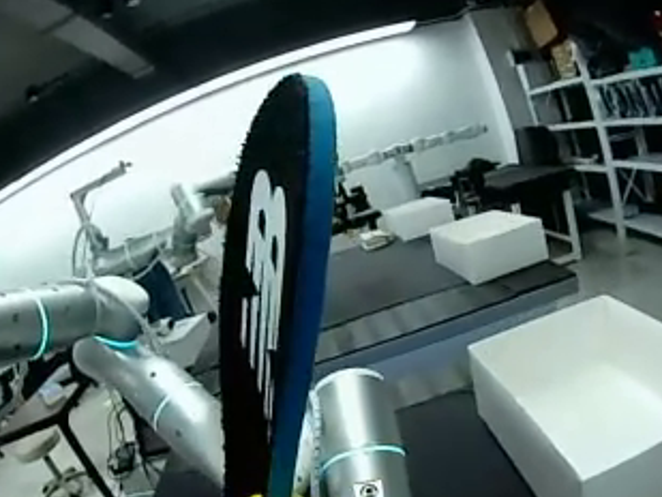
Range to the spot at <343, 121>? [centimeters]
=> 461.4 cm
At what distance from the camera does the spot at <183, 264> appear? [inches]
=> 68.5 in
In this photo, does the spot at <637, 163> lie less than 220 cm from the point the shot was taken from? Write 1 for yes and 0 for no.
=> 0
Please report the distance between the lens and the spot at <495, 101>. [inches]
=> 183.6 in
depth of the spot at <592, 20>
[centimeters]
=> 266.4 cm
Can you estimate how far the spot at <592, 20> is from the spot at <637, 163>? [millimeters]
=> 1234 mm
